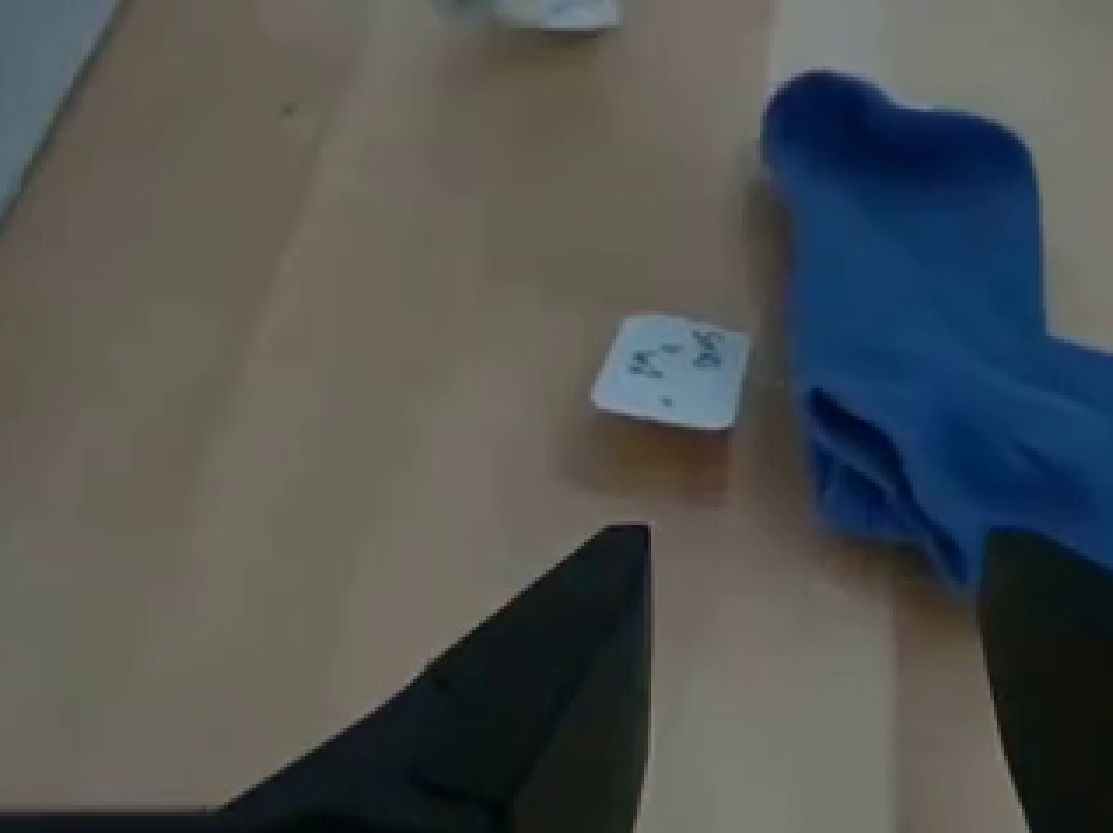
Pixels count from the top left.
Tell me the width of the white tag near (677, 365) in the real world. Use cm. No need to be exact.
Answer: 4 cm
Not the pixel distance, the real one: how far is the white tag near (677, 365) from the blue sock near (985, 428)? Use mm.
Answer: Around 79 mm.
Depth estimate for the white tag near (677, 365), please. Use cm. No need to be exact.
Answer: Maybe 29 cm.
